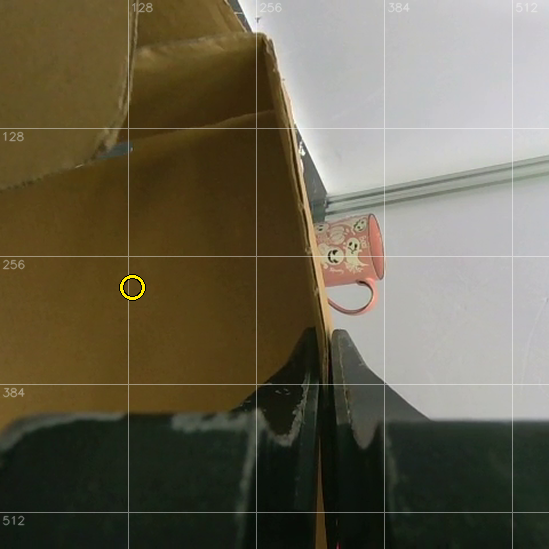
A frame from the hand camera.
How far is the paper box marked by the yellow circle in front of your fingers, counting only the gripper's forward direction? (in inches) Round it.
1
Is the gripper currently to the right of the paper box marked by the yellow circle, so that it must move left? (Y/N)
Y.
